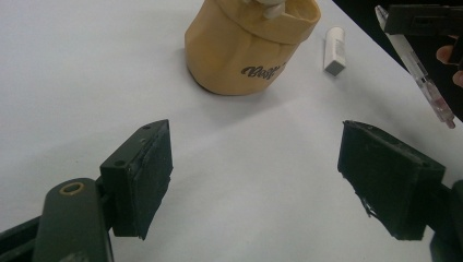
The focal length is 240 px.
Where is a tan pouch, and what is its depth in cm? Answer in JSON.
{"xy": [248, 46], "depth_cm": 15.4}
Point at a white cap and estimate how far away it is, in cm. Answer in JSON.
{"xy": [334, 50], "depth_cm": 29.5}
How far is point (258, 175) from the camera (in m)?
0.167
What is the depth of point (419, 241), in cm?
19.8
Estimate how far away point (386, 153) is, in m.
0.076
